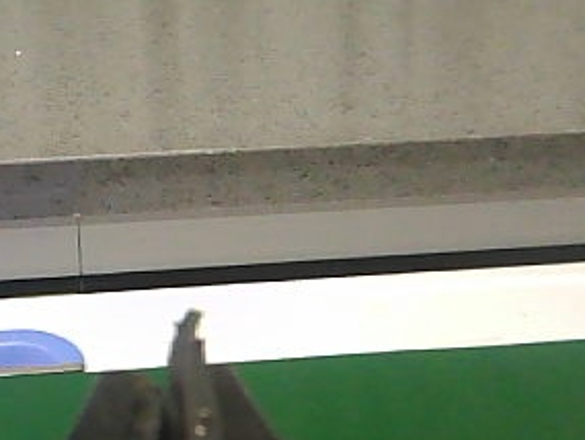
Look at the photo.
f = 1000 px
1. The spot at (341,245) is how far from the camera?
25.7 in.
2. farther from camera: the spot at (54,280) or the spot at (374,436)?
The spot at (54,280).
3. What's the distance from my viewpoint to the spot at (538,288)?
25.6 in.
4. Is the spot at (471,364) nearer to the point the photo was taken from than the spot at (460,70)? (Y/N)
Y.
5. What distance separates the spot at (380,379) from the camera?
17.6 in.
